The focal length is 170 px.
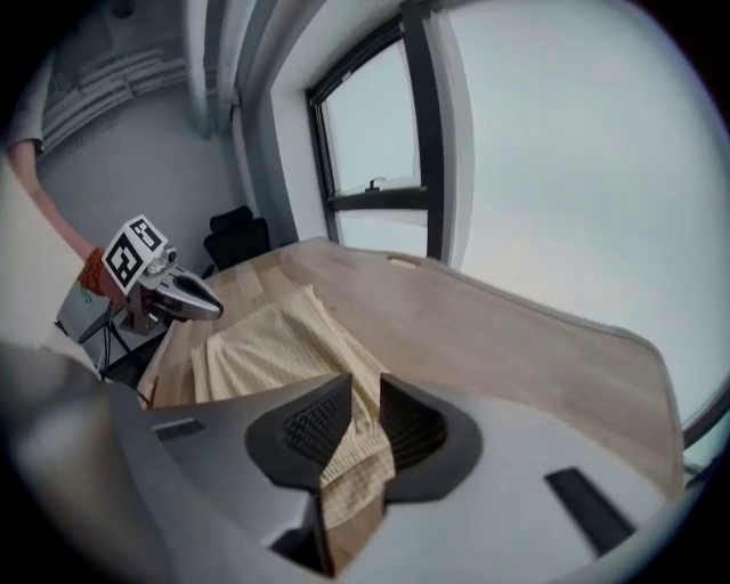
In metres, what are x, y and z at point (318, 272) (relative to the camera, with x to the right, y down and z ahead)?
(-0.138, -0.051, 0.503)

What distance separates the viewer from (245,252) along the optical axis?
3.944 ft

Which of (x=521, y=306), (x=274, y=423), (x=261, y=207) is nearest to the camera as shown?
(x=274, y=423)

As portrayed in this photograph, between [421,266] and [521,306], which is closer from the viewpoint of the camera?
[521,306]

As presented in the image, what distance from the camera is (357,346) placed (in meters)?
0.239

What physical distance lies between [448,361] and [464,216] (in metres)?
0.657

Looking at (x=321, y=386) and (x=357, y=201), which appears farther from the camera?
(x=357, y=201)

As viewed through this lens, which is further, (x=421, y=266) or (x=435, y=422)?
(x=421, y=266)

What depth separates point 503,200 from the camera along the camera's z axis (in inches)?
18.86

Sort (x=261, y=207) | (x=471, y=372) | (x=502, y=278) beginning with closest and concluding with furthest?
(x=471, y=372), (x=502, y=278), (x=261, y=207)

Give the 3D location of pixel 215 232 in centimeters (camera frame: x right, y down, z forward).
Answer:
(-115.1, -43.8, 103.6)

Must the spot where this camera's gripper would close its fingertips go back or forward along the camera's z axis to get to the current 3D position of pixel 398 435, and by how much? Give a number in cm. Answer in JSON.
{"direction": "back", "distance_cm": 2.4}

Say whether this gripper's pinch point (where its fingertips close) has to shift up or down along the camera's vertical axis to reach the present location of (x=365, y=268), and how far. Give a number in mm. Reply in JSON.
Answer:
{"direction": "up", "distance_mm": 111}

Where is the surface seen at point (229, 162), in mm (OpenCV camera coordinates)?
(-1512, -1419, 1360)

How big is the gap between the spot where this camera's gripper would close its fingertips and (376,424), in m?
0.099

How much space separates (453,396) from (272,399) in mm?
87

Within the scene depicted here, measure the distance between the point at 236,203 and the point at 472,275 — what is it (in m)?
2.348

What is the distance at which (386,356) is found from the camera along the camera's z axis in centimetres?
22.1

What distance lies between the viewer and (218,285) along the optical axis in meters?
0.546

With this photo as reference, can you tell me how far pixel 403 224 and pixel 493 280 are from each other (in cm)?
50.7

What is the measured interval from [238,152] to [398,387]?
203.6cm

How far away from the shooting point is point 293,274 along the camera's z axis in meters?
0.520

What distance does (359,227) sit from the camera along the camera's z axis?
1139mm

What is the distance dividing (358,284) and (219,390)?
0.334 m

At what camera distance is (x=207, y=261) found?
145.0 centimetres

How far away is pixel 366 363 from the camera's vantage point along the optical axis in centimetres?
21.3

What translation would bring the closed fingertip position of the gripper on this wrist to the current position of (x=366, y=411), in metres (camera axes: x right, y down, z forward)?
(0.009, 0.079, 0.056)
